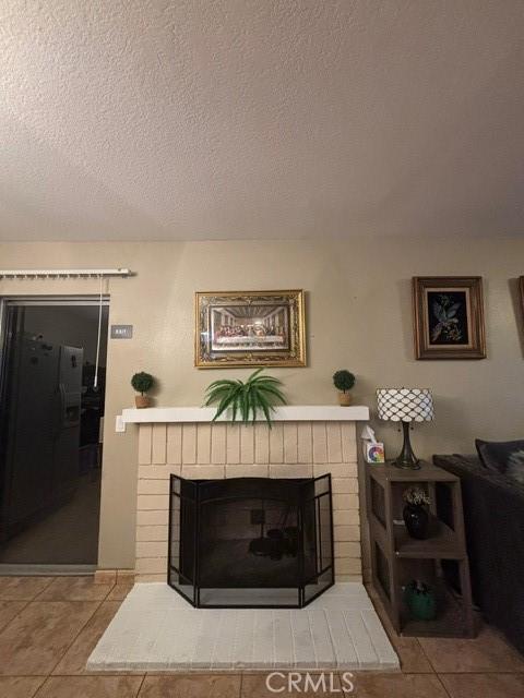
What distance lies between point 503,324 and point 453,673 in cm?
209

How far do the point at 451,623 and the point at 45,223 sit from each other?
3425mm

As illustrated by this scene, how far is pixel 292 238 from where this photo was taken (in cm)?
246

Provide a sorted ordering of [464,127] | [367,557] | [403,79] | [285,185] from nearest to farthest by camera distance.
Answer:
[403,79] < [464,127] < [285,185] < [367,557]

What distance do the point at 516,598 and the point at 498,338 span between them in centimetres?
159

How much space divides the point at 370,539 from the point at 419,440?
29.6 inches

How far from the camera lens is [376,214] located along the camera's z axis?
2.13 meters

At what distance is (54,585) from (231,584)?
4.07 ft

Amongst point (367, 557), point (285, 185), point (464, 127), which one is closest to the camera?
point (464, 127)

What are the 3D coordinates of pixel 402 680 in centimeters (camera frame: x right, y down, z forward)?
(63, 148, 145)

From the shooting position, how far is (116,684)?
56.7 inches

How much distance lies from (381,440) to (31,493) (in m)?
2.60

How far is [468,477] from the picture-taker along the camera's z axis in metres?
1.88

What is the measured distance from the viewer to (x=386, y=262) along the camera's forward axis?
2.45 m

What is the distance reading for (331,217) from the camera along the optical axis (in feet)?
7.13

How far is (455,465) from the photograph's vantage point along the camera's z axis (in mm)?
2025

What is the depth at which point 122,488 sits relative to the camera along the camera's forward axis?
230 centimetres

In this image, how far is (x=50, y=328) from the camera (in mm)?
2512

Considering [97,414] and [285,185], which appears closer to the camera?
[285,185]

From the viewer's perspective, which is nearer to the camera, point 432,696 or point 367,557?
point 432,696

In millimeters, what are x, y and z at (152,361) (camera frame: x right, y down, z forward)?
(-807, 92, 2395)

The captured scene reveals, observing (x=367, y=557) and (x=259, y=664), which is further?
(x=367, y=557)

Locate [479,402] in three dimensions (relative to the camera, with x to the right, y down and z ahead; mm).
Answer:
(1552, 385, 2320)
